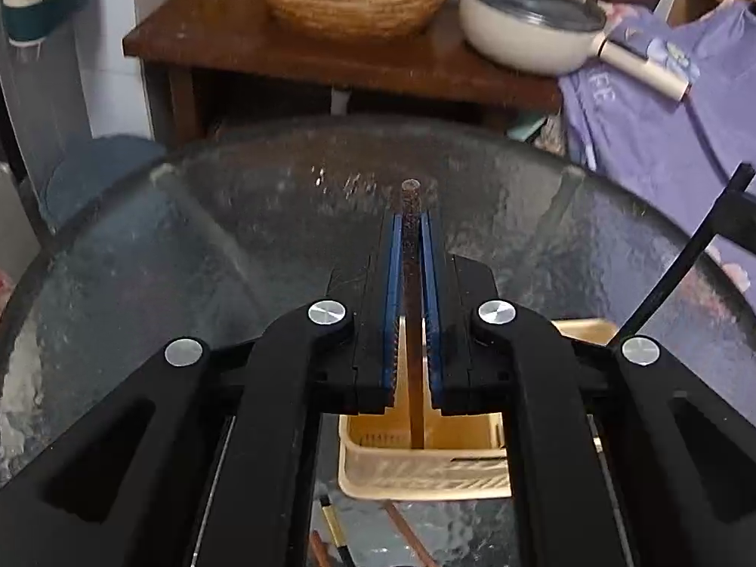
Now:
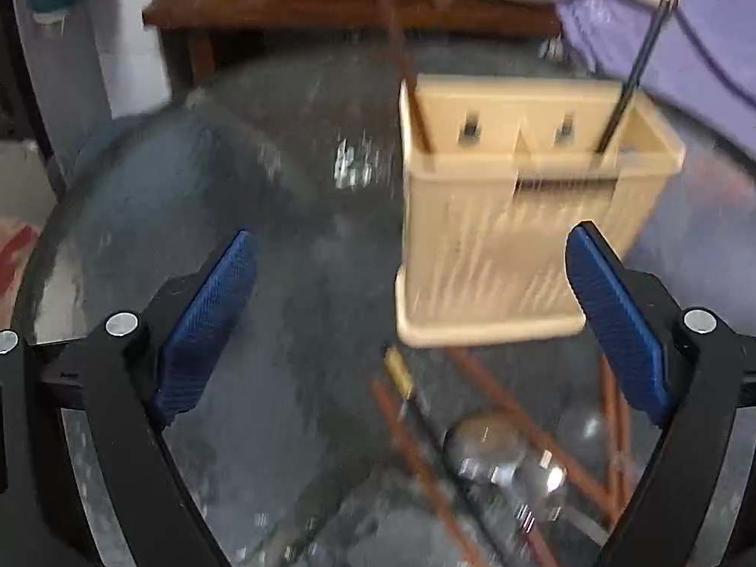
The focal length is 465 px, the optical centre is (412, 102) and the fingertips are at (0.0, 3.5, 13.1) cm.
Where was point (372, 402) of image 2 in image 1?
[306, 547]
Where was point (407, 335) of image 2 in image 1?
[346, 488]
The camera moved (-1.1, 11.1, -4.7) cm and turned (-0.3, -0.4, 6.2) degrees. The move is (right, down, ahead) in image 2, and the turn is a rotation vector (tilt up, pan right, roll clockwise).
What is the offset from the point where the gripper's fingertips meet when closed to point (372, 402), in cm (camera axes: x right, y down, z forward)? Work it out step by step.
In image 1: (306, 547)
Lens distortion: too large to triangulate
Depth by eye ≈ 23.9 cm
Right of the camera ≈ -2.4 cm
Down from the camera ≈ 18.2 cm
Offset = (right, down, depth) - fingertips = (-2.4, 18.2, 23.9) - (0.0, 3.5, 13.1) = (-2.4, 14.7, 10.8) cm
If I closed now, would that point be between the fingertips? no
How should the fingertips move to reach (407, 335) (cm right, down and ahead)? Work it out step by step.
In image 1: (346, 488)
Lens distortion: too large to triangulate
Depth by eye ≈ 27.8 cm
Right of the camera ≈ -0.3 cm
Down from the camera ≈ 15.3 cm
Offset = (right, down, depth) - fingertips = (-0.3, 15.3, 27.8) - (0.0, 3.5, 13.1) = (-0.3, 11.8, 14.7) cm
If I closed now, would that point be between the fingertips? no
